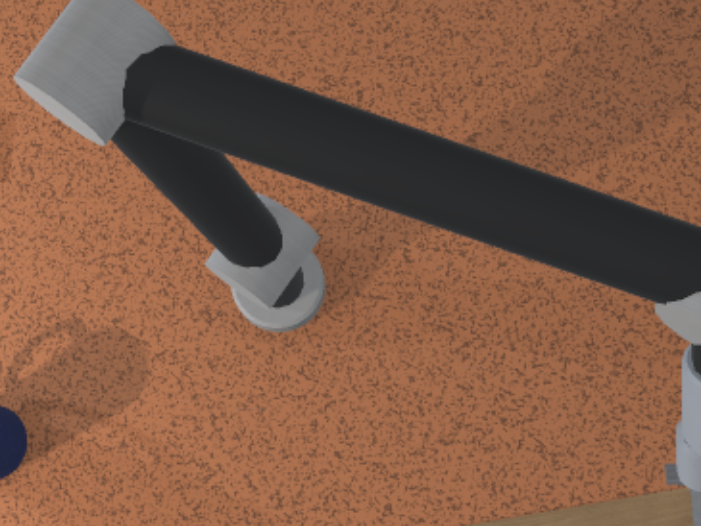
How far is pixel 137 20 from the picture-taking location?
2.199ft

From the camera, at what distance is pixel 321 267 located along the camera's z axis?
3.778ft

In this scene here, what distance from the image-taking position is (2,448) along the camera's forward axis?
3.533 ft

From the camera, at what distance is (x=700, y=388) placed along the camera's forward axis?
2.654 ft

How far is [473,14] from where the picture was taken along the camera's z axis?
4.076ft

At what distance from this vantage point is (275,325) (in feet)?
3.730

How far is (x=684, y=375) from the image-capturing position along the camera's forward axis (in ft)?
2.705

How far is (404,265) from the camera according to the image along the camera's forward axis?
1.181 meters

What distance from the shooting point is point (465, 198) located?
2.346ft
